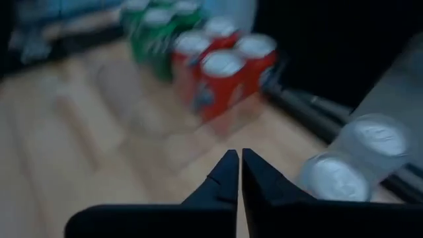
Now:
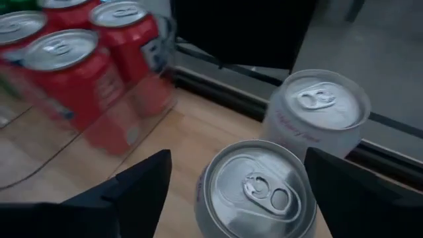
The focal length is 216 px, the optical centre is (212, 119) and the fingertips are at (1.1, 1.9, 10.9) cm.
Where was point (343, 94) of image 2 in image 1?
[396, 136]
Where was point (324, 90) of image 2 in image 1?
[384, 130]
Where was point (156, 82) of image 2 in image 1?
[258, 96]
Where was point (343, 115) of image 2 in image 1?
[392, 147]
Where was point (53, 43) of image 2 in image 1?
[217, 60]
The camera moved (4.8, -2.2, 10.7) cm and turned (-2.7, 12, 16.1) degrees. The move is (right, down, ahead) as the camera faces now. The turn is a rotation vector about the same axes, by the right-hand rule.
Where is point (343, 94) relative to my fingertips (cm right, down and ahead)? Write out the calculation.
In image 1: (396, 136)
Lens distortion: small, but the point shifts too little to triangulate reliably
Depth ≈ 13.0 cm
Right of the camera = (x − centre x) × depth ÷ focal length = (343 − 212) × 13.0 ÷ 216 = 7.9 cm
Down from the camera = (y − centre y) × depth ÷ focal length = (94 − 119) × 13.0 ÷ 216 = -1.5 cm
From the fingertips = (right, down, depth) − fingertips = (7.9, -1.5, 13.0) − (1.1, 1.9, 10.9) = (6.8, -3.4, 2.1) cm
Would closing now pinch that exact spot? no
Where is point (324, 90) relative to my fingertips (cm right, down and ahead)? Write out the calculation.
In image 1: (384, 130)
Lens distortion: small
Without the rotation = (384, 130) rotated by (2.7, -12, -16.1) degrees = (316, 83)
Shift in x = 316 − 324 = -8 px, too small to triangulate
Depth ≈ 13.2 cm
Right of the camera = (x − centre x) × depth ÷ focal length = (324 − 212) × 13.2 ÷ 216 = 6.8 cm
Down from the camera = (y − centre y) × depth ÷ focal length = (90 − 119) × 13.2 ÷ 216 = -1.8 cm
From the fingertips = (right, down, depth) − fingertips = (6.8, -1.8, 13.2) − (1.1, 1.9, 10.9) = (5.7, -3.7, 2.3) cm
Would closing now pinch that exact spot? no
